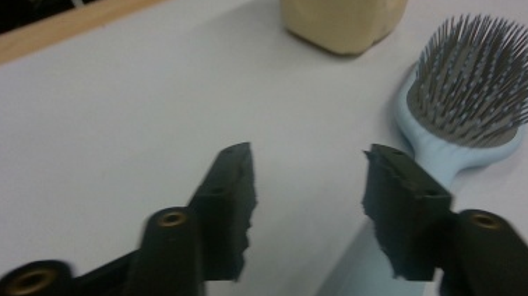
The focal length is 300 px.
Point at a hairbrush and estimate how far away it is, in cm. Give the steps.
Location: (474, 92)
Endpoints: (418, 61), (523, 131)
Size in pixels = √((523 - 418)² + (131 - 61)²) = 126 px
True size ≈ 6.9 cm
Depth = focal length × true size / size in pixels = 300 × 6.9 / 126 = 16.4 cm
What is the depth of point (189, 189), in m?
0.166
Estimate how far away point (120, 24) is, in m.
0.270
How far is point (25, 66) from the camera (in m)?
0.234
